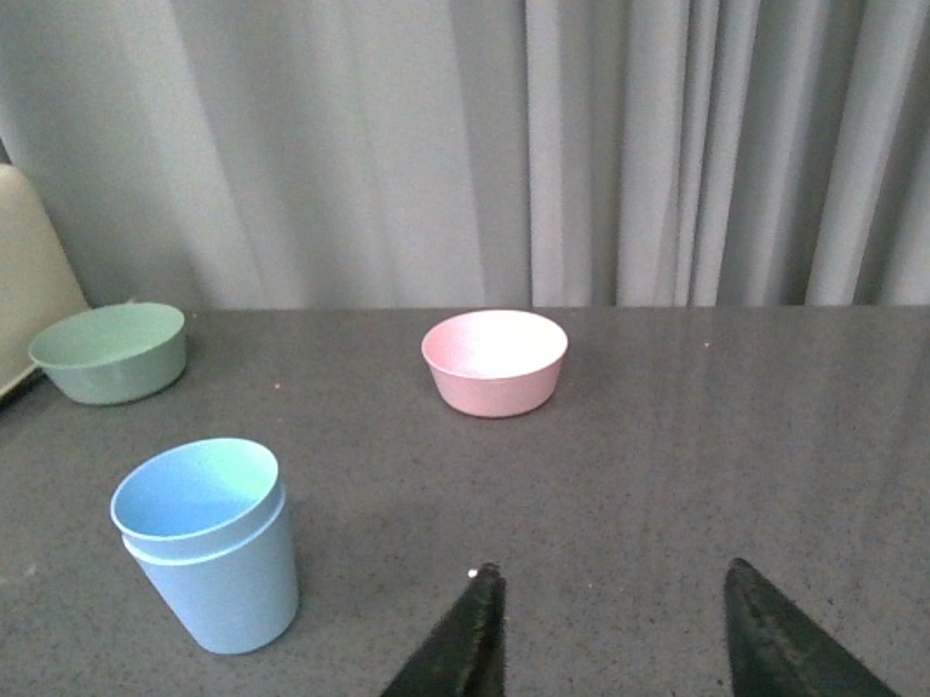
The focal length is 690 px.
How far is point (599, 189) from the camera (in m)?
0.675
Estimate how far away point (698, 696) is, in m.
0.347
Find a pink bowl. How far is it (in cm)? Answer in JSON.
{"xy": [495, 359], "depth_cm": 62.9}
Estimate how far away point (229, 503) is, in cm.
38.6
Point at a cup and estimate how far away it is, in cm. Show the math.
Position in the image: (202, 512)
Opposite edges: (183, 446), (235, 651)
Apparent size = sqrt((235 - 183)**2 + (651 - 446)**2) = 211 px
Actual size ~ 11.2 cm
Depth = focal length * actual size / apparent size = 690 * 11.2 / 211 = 36.6 cm
